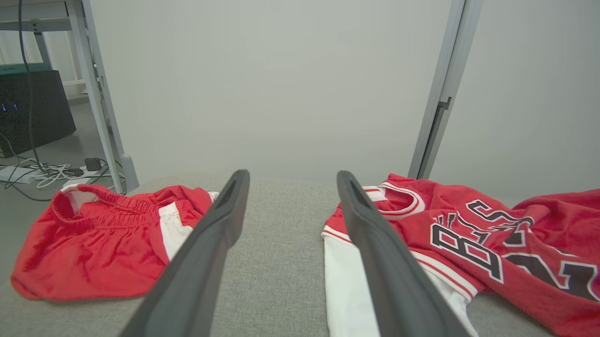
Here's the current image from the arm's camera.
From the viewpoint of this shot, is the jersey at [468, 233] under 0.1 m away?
No.
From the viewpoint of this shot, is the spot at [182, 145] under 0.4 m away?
No.
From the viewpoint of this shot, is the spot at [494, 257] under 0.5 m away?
Yes.
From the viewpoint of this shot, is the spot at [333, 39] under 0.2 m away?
No.
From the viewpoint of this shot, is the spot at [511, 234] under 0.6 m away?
Yes.
